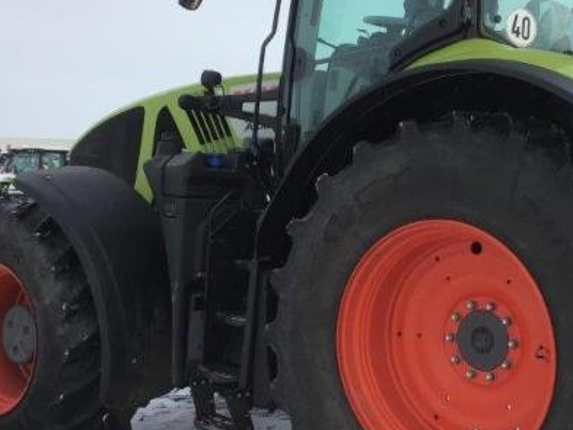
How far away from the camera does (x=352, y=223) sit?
3038 mm

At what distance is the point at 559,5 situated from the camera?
142 inches

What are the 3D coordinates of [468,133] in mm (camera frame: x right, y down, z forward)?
(564, -253, 2814)

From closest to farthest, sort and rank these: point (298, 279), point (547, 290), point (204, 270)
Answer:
point (547, 290)
point (298, 279)
point (204, 270)

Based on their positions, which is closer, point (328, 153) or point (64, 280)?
point (328, 153)

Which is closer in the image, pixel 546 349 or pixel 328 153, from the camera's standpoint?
pixel 546 349

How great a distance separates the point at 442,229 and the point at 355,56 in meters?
1.05

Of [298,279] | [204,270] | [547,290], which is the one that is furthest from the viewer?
[204,270]

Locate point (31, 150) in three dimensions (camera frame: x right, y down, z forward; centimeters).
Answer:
(-608, -155, 2283)

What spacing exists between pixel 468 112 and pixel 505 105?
0.83ft

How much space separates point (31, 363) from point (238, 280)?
3.80ft

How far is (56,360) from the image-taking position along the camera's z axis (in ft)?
13.0

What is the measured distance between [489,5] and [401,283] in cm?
108

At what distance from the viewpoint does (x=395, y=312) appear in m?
3.22

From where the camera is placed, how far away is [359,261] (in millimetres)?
3042

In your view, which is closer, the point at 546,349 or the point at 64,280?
the point at 546,349

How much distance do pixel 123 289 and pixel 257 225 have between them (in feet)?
2.05

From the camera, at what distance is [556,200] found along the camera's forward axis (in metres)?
2.61

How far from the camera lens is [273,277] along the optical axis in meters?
3.25

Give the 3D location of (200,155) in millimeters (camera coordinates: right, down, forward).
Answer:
(-366, -258, 4007)

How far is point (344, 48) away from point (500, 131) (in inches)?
44.3

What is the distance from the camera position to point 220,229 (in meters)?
3.90

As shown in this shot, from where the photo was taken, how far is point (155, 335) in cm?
394
